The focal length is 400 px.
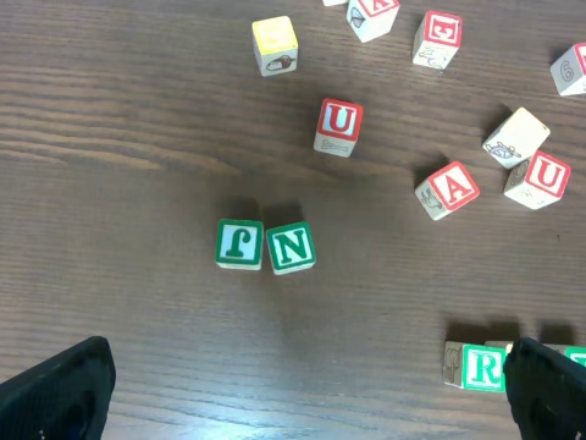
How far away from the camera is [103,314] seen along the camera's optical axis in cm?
28.3

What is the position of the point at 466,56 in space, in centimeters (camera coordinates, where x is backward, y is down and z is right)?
(-34.3, -14.4, 15.3)

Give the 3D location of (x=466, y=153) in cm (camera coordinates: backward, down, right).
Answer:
(-32.2, -5.5, 14.4)

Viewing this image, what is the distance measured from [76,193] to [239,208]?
0.123 meters

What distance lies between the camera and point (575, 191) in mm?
318

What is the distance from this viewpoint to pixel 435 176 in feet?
0.933

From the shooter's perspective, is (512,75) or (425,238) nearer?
(425,238)

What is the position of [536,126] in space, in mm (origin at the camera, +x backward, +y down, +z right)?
(-295, -71, 186)

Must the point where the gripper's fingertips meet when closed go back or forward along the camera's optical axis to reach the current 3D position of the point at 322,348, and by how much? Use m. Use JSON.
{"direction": "forward", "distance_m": 0.188}

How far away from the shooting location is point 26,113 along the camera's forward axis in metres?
0.314

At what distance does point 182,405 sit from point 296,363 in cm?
8.2

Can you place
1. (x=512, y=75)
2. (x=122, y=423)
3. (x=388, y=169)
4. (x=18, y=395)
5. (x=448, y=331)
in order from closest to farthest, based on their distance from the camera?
(x=18, y=395), (x=122, y=423), (x=448, y=331), (x=388, y=169), (x=512, y=75)

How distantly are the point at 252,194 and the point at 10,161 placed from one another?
0.605 feet

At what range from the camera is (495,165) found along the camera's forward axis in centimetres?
32.0

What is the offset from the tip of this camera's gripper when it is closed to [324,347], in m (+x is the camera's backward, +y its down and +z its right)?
(-0.188, 0.057, 0.020)

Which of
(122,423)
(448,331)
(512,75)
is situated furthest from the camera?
(512,75)

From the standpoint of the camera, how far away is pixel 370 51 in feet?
1.115

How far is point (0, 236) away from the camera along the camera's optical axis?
29.2 cm

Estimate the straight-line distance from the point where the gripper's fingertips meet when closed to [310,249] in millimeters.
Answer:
174

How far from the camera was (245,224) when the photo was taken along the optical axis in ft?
0.887

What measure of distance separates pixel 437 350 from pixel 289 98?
0.743 ft

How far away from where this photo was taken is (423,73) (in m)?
0.337

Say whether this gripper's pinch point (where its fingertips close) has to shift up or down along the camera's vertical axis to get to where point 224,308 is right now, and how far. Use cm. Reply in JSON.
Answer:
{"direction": "down", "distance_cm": 3.0}

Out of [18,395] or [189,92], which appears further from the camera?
[189,92]

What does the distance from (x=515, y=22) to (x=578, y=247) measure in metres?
0.209

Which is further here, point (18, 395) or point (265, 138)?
point (265, 138)

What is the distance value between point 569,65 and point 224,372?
0.368 m
